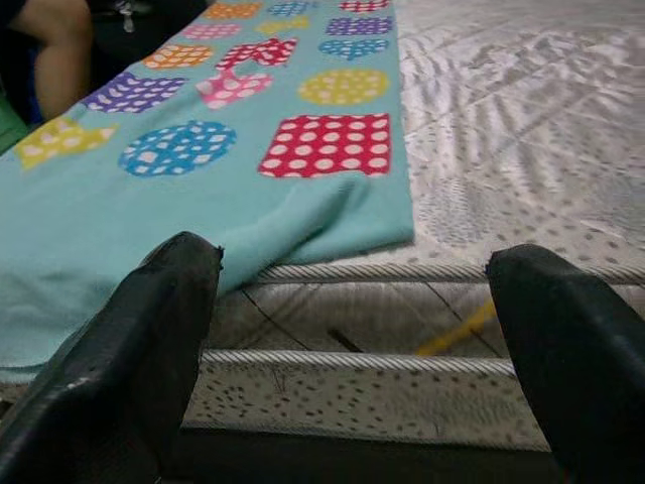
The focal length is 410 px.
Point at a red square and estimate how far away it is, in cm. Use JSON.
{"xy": [309, 146], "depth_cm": 44.9}
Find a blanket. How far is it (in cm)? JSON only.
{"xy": [252, 136], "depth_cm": 47.8}
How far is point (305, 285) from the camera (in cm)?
29.2
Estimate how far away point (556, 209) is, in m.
0.34
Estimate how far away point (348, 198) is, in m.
0.33
